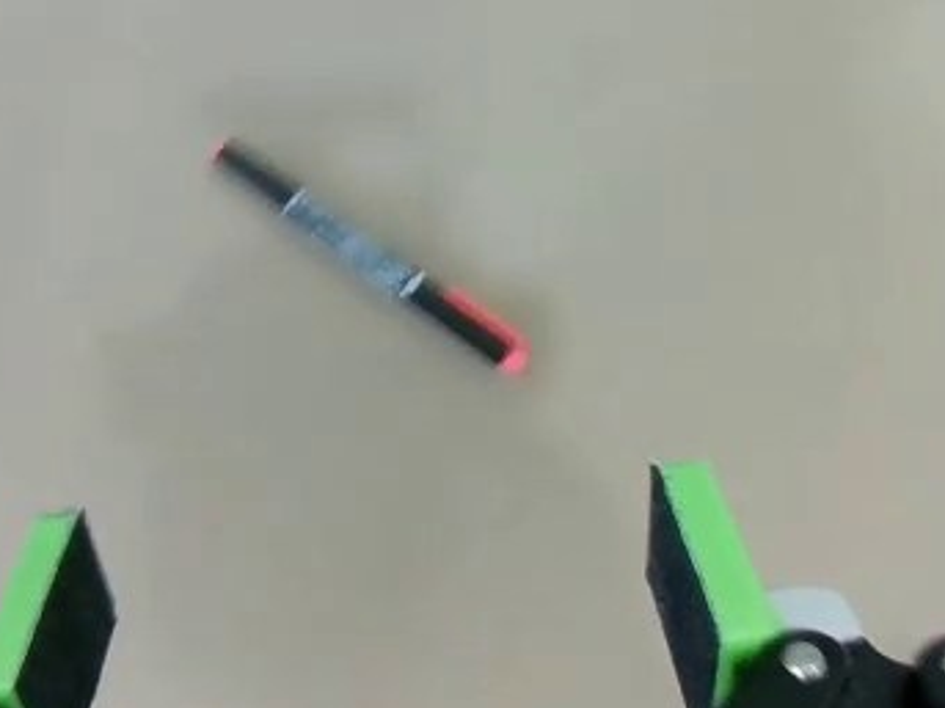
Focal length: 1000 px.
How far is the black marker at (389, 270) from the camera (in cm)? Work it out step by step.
True size ≈ 13.6 cm
Opposite edges: (215, 153), (525, 362)
Size in pixels = √((525 - 215)² + (362 - 153)²) = 374 px
Depth = focal length × true size / size in pixels = 1000 × 13.6 / 374 = 36.4 cm
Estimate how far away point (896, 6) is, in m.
0.352
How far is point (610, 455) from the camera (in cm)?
36.6
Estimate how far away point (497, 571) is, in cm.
37.0
